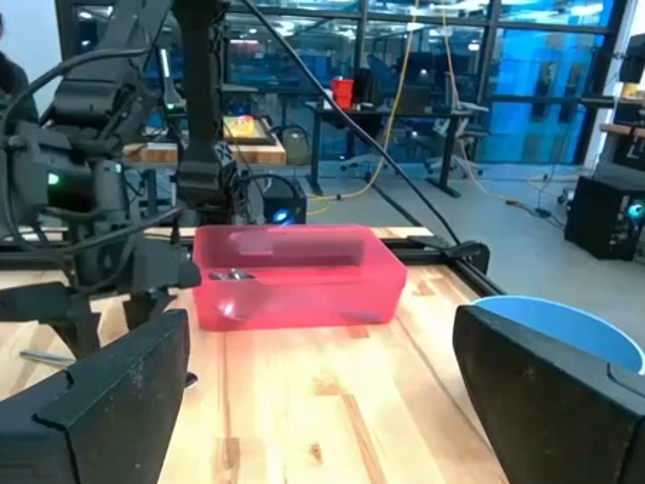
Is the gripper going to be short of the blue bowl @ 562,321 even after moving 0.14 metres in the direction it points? yes
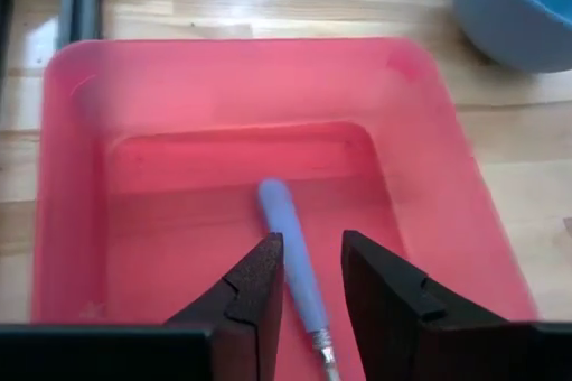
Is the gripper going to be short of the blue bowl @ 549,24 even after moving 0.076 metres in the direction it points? yes
